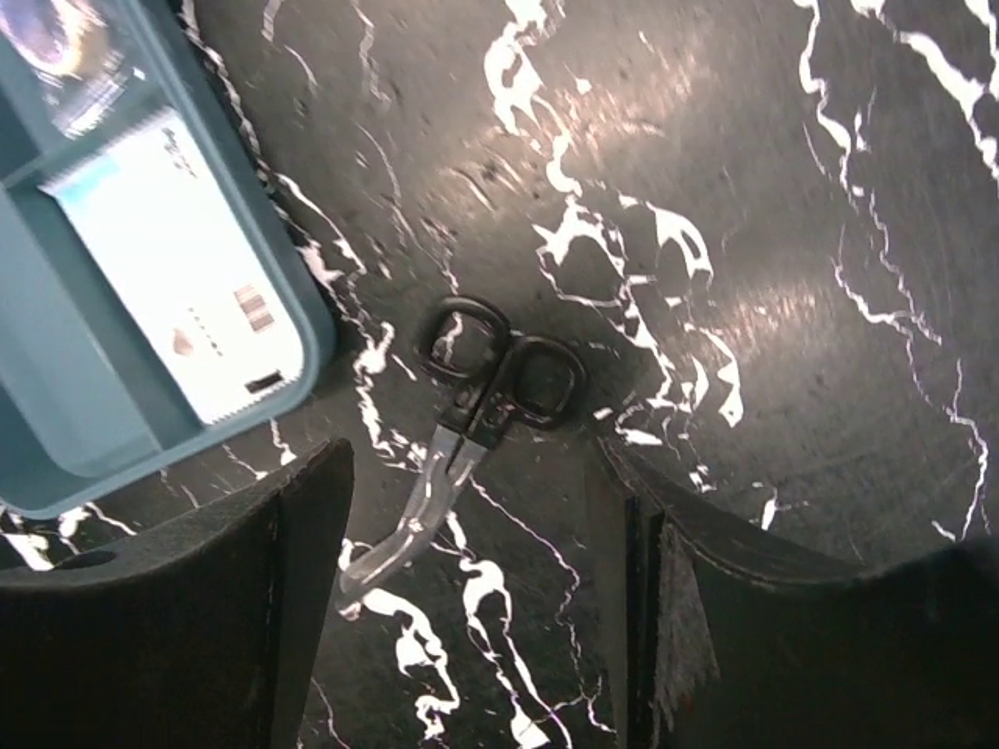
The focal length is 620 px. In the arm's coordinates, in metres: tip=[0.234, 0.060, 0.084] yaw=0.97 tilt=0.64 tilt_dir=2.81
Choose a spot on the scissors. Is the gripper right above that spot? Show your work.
Scissors: pixel (487, 401)
Spot straight below the gripper: (513, 373)
Gap right in the picture ≈ -0.009 m
Gap up in the picture ≈ -0.011 m
Picture right, in the arm's axes = (cos(yaw), sin(yaw)) = (cos(0.97), sin(0.97)) = (0.565, 0.825)
Picture up, in the arm's axes = (-sin(yaw), cos(yaw)) = (-0.825, 0.565)
Move = gap right * picture right + gap up * picture up = -0.009 * (0.565, 0.825) + (-0.011) * (-0.825, 0.565) = (0.004, -0.014) m
Goal = tip + move = (0.234, 0.060) + (0.004, -0.014) = (0.238, 0.046) m
Distance to move = sqrt(0.004^2 + (-0.014)^2) = 0.015 m
Lined up (within 0.02 m)? 0.015 < 0.02, so yes
